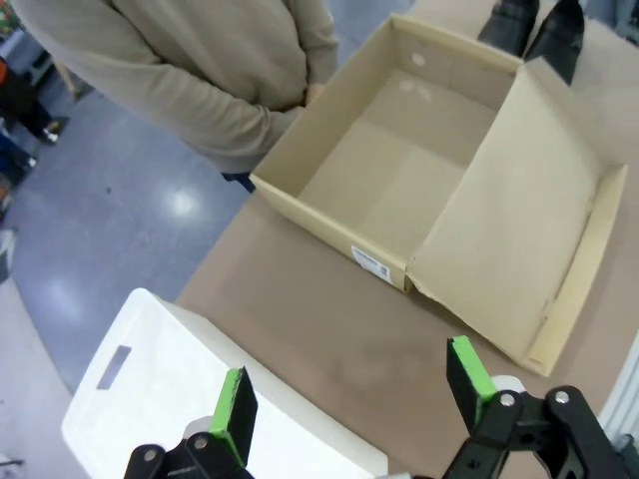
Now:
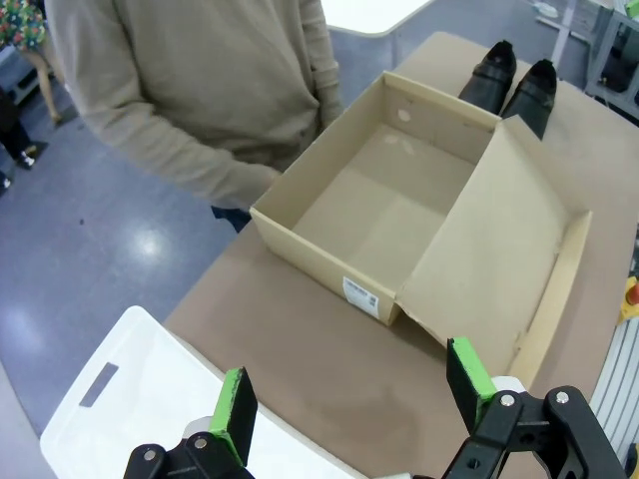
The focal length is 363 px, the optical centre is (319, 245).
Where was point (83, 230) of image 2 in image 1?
[111, 199]
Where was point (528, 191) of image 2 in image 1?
[557, 142]
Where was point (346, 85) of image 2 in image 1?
[367, 29]
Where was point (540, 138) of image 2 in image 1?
[568, 82]
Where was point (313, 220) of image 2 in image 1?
[324, 179]
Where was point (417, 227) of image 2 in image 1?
[436, 182]
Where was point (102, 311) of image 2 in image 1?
[135, 277]
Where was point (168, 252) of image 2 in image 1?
[196, 213]
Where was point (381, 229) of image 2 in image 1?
[397, 186]
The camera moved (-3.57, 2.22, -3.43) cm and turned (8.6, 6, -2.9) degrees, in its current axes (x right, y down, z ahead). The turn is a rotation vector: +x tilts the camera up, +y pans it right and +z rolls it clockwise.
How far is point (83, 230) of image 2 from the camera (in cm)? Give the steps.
Match in image 1: (111, 199)
Lens distortion: too large to triangulate
Estimated depth ≈ 187.9 cm
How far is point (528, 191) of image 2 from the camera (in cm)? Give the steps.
Match in image 1: (557, 142)
Lens distortion: too large to triangulate
Estimated depth ≈ 47.5 cm
